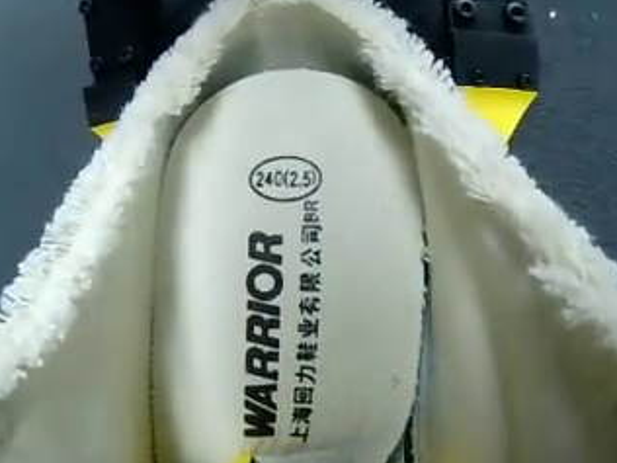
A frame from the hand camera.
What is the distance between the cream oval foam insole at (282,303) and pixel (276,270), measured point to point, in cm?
0.8 cm.

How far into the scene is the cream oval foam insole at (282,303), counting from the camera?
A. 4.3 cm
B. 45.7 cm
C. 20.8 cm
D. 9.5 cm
D

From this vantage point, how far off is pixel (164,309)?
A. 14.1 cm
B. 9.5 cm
B

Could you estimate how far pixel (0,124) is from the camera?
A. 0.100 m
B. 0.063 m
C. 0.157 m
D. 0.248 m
C

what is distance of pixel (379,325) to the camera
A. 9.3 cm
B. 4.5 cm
A

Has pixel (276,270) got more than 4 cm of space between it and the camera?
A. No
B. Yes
B

